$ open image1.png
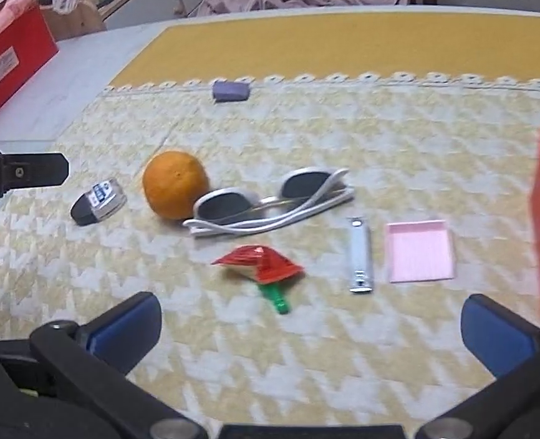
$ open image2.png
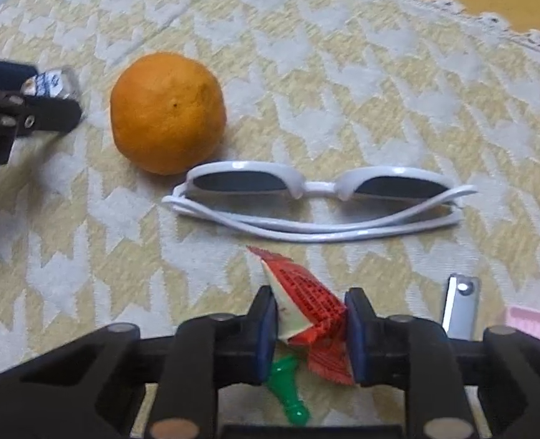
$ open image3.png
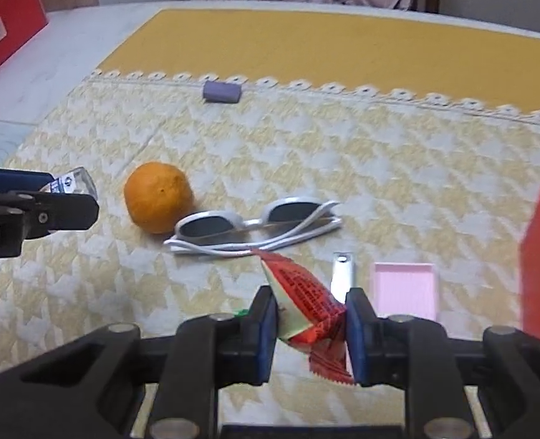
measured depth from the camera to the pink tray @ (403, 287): 29.6 centimeters.
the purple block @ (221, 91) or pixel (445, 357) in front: Pixel (445, 357).
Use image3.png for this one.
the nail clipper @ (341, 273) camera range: 30.7 centimeters.
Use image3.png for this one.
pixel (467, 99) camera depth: 41.2 centimeters.
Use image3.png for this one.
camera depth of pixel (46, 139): 48.0 centimeters.
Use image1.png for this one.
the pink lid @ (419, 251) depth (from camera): 29.8 centimeters.
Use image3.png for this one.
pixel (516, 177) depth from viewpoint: 34.4 centimeters.
